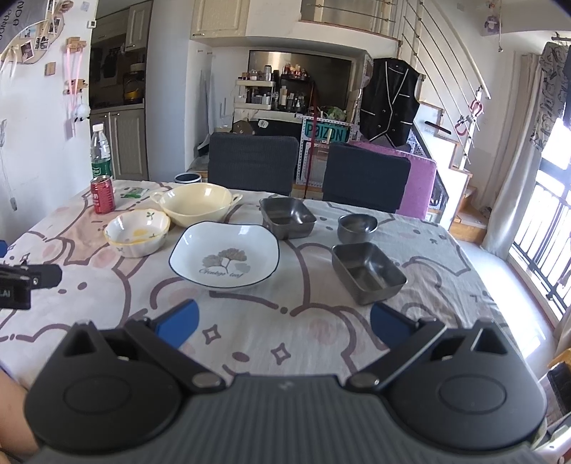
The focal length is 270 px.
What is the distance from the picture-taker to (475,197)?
8.359 feet

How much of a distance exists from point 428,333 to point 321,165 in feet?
7.391

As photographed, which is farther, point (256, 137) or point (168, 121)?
point (168, 121)

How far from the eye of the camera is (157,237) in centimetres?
48.2

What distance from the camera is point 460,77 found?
1.576m

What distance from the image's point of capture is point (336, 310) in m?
0.430

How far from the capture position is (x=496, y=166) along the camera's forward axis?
2248mm

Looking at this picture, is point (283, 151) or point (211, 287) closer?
point (211, 287)

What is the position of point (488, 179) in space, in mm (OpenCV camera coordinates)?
(2402, -751, 2395)

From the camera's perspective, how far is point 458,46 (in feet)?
4.681

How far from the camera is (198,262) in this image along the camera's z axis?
48.6cm

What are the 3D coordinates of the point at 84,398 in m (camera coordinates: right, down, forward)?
(-0.046, 0.035, 0.039)

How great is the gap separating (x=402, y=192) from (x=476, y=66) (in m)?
1.743

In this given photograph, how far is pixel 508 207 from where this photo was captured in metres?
1.997

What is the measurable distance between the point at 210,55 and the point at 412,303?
2.768 metres

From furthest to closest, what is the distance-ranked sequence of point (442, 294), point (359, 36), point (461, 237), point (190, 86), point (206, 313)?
point (461, 237) → point (190, 86) → point (359, 36) → point (442, 294) → point (206, 313)

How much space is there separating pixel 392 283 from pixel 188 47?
7.755 ft

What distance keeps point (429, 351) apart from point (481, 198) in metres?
3.426

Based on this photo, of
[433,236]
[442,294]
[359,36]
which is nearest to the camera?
[442,294]

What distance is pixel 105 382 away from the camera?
47mm

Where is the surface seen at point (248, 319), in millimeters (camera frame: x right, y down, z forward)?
(-56, 118, 394)

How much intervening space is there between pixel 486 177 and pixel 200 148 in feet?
10.541

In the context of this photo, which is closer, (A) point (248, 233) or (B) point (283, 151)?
(A) point (248, 233)
